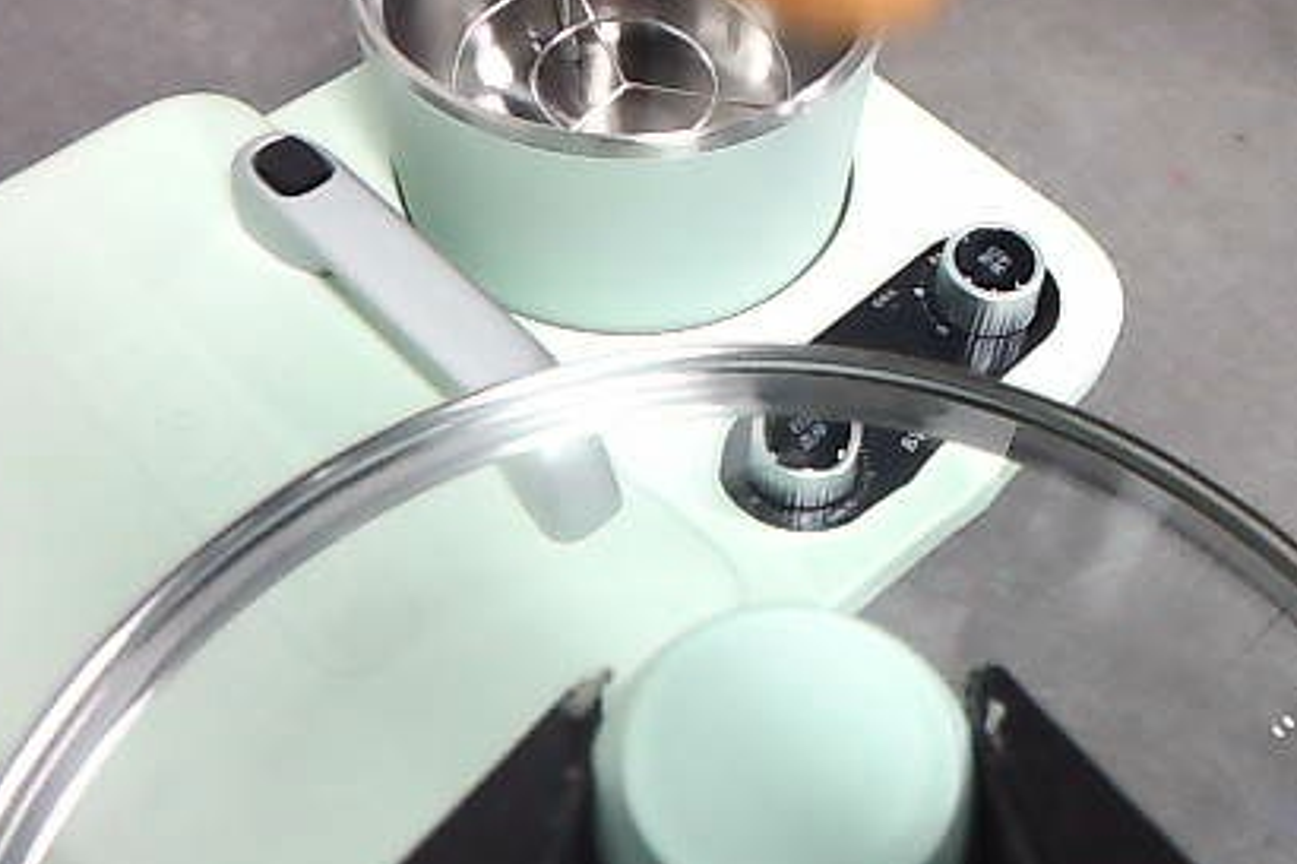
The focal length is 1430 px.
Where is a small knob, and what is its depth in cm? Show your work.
Pixel: (991, 267)
Opposite edges: (934, 281), (1042, 281)
Size in pixels = 1042 - 934 = 108 px
Real size ≈ 3.3 cm
Distance from the camera = focal length · real size / size in pixels = 1430 · 3.3 / 108 = 43.7 cm
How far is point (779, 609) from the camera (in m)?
0.11
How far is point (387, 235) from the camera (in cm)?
37.7
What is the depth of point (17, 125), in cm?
55.0
